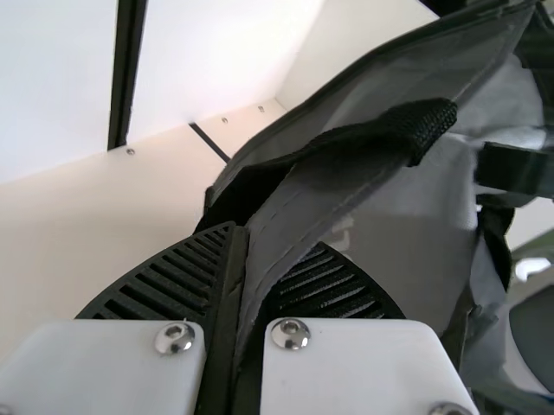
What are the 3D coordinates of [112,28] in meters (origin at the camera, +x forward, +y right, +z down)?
(0.457, -0.225, -0.237)

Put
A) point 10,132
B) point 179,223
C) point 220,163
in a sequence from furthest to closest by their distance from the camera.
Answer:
point 220,163 → point 179,223 → point 10,132

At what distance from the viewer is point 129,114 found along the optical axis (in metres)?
0.60

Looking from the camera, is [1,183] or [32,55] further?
[1,183]

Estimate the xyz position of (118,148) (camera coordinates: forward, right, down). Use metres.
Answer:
(0.641, -0.303, -0.103)

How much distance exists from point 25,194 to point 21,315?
0.19 meters

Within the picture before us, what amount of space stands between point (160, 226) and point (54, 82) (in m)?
0.26

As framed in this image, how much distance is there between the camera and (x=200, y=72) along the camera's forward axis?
659mm

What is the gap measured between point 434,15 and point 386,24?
0.322 feet

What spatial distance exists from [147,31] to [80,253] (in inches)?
13.69

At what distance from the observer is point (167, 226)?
1.930 feet

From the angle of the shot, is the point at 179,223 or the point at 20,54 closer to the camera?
the point at 20,54

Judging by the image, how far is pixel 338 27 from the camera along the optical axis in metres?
0.79

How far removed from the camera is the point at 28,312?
432 mm

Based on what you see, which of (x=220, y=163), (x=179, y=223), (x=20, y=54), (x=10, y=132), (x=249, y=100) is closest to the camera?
(x=20, y=54)

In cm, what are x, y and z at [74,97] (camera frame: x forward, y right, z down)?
(49.1, -29.7, -15.4)

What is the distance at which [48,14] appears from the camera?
0.39 meters

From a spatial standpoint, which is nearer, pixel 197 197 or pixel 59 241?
pixel 59 241

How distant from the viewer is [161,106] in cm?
65.0

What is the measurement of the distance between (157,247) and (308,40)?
2.058 ft

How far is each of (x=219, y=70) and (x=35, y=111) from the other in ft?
1.16

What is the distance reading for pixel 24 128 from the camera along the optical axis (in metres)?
0.47

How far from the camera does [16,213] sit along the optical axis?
0.49 metres
